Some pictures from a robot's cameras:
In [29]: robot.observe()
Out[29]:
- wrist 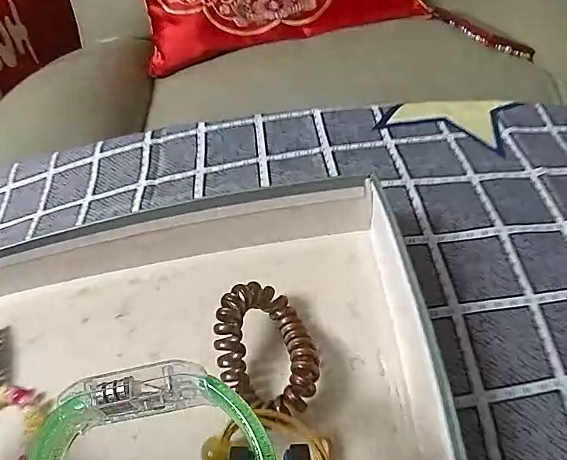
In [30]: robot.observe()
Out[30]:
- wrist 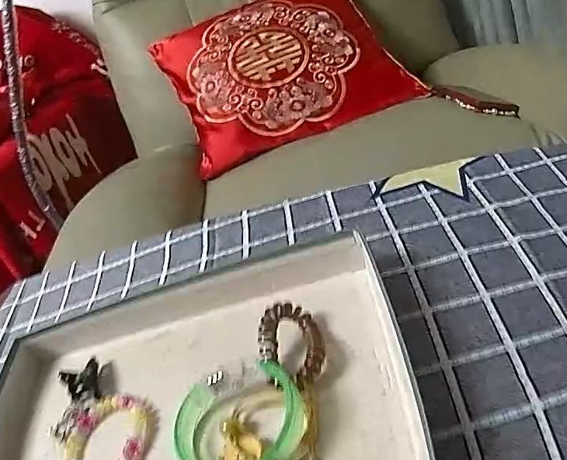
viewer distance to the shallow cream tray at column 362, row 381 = 25.3cm
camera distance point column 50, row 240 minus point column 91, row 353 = 48.6cm
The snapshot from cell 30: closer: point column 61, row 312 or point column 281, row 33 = point column 61, row 312
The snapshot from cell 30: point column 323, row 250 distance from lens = 31.9cm
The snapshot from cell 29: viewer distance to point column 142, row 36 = 83.6cm
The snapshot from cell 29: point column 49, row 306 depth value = 23.2cm
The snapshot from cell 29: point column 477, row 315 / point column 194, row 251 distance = 13.8cm
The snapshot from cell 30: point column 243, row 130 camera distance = 79.7cm
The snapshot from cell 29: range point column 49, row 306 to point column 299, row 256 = 13.5cm
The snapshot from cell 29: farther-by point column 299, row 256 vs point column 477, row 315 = 3.2cm
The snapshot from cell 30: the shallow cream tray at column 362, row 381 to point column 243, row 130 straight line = 61.0cm
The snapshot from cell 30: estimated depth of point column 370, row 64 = 80.6cm
